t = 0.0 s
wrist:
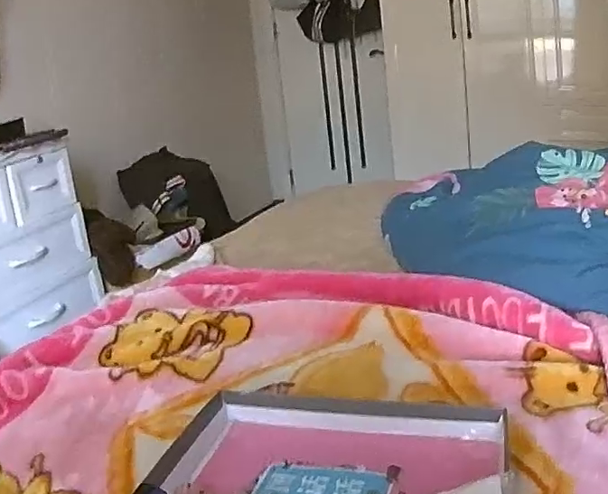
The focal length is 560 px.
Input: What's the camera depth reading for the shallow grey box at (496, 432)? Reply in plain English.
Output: Seen from the camera, the shallow grey box at (496, 432) lies at a depth of 0.49 m.
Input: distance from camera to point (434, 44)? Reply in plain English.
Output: In camera coordinates, point (434, 44) has a depth of 2.64 m.
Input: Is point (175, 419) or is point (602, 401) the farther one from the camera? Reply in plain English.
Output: Given point (175, 419) and point (602, 401), the farther one from the lens is point (175, 419).
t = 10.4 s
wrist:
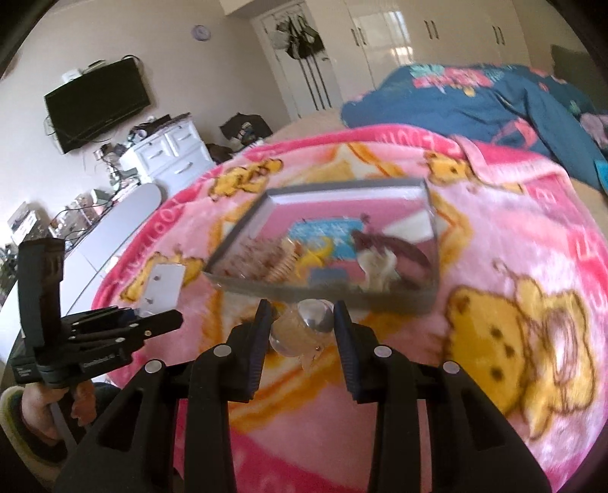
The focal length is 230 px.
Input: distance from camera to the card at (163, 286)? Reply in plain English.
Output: In this image, the depth of the card at (163, 286) is roughly 0.20 m.
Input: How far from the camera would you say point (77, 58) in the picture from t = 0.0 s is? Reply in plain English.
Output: The z-distance from the camera to point (77, 58) in the picture from t = 0.0 s is 2.17 m.
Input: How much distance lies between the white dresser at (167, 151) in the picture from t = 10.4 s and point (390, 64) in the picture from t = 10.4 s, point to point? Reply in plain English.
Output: Between the white dresser at (167, 151) in the picture from t = 10.4 s and point (390, 64) in the picture from t = 10.4 s, the distance is 2.29 m.
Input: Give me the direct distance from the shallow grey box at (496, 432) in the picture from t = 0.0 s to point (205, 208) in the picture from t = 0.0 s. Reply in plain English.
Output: Point (205, 208) in the picture from t = 0.0 s lies at a distance from the shallow grey box at (496, 432) in the picture from t = 0.0 s of about 2.10 m.
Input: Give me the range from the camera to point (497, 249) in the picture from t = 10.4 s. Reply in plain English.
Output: Seen from the camera, point (497, 249) in the picture from t = 10.4 s lies at a depth of 0.22 m.
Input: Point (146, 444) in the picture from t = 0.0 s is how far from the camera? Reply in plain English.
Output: In camera coordinates, point (146, 444) in the picture from t = 0.0 s has a depth of 0.56 m.
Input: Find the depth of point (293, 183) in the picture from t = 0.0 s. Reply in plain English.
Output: The estimated depth of point (293, 183) in the picture from t = 0.0 s from the camera is 3.84 m.
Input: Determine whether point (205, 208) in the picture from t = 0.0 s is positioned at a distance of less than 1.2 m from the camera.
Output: No.
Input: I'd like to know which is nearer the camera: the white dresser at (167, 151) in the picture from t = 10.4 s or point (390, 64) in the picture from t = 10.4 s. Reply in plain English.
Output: Of point (390, 64) in the picture from t = 10.4 s and the white dresser at (167, 151) in the picture from t = 10.4 s, the one nearer the lens is the white dresser at (167, 151) in the picture from t = 10.4 s.
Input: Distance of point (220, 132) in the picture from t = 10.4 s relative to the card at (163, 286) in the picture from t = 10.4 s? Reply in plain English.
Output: The direct distance between the card at (163, 286) in the picture from t = 10.4 s and point (220, 132) in the picture from t = 10.4 s works out to 2.34 m.
